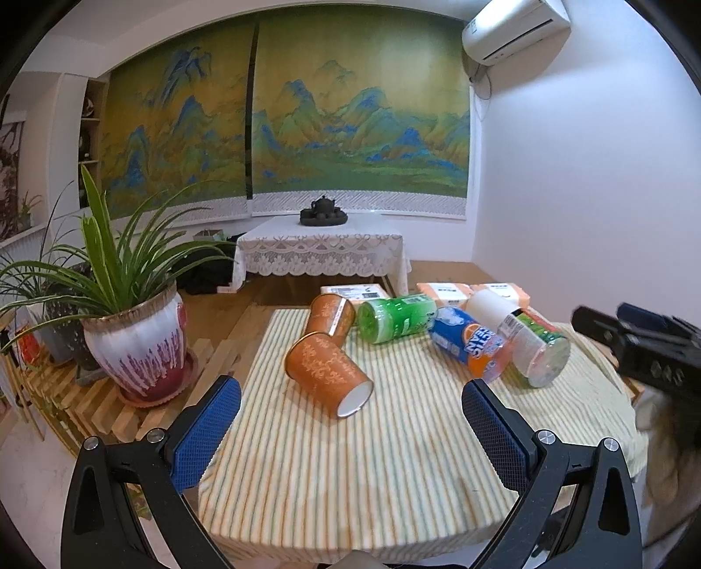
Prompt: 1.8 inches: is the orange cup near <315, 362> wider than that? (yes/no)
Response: Yes

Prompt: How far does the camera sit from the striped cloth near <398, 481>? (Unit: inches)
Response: Roughly 8.1 inches.

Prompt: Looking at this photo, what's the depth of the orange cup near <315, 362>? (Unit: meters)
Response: 0.282 meters or so.

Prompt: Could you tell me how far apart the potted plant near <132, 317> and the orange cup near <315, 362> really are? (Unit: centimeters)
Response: Straight line: 21.6 centimeters.

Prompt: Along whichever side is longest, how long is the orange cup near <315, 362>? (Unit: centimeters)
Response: My estimate is 10.3 centimeters.

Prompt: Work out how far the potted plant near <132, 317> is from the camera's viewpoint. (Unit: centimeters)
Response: That's 22.5 centimeters.

